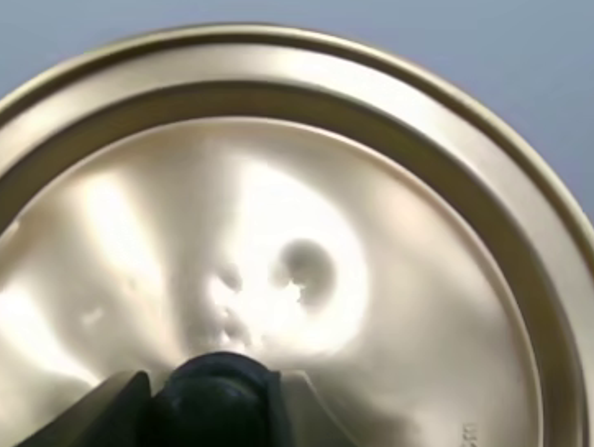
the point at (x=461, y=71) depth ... 15.5 inches
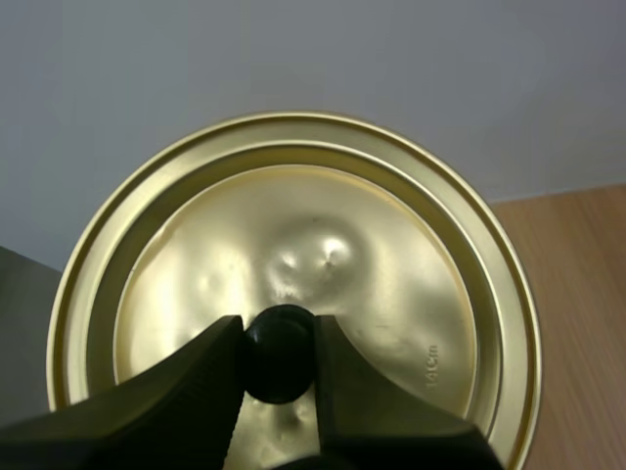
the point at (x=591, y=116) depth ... 11.6 inches
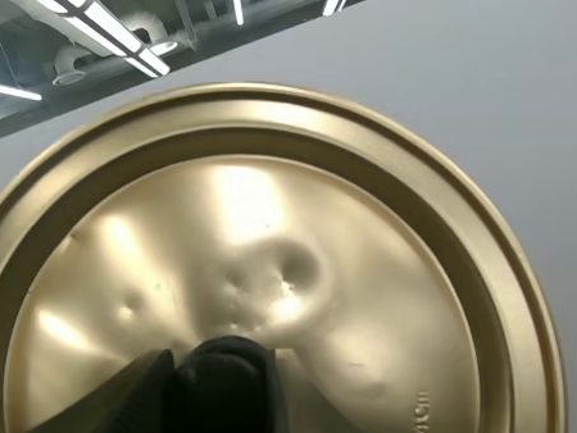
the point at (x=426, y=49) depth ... 17.6 inches
